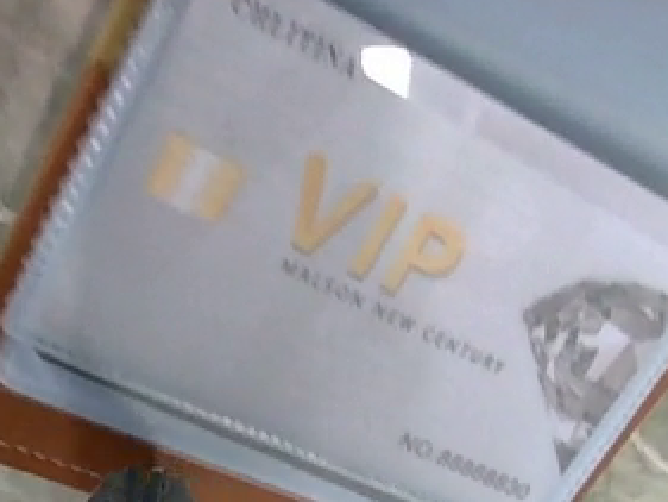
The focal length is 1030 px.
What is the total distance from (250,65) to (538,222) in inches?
1.73

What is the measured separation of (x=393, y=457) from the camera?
0.150 metres

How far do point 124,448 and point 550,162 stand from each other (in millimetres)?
70

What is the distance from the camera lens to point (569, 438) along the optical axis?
0.507ft

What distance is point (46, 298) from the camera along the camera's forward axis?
12.9 cm

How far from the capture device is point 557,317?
14.8 cm

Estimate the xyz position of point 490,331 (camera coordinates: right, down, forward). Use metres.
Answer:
(0.021, 0.011, 0.145)

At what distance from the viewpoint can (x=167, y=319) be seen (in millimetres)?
133

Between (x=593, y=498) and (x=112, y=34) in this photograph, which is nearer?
(x=112, y=34)

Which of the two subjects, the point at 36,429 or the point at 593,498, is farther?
the point at 593,498

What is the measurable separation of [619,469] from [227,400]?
7.9 centimetres

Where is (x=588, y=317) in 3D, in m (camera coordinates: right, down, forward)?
(0.035, 0.010, 0.150)

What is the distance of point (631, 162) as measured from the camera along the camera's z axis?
0.463 feet

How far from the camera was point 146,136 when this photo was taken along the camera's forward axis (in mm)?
126

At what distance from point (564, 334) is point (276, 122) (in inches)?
2.05

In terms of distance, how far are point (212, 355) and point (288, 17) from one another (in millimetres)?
44

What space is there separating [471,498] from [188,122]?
0.071 metres

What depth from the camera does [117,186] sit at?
0.126 metres

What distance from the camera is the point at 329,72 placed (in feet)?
0.420

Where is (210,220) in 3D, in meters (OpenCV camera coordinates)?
(-0.016, -0.004, 0.130)
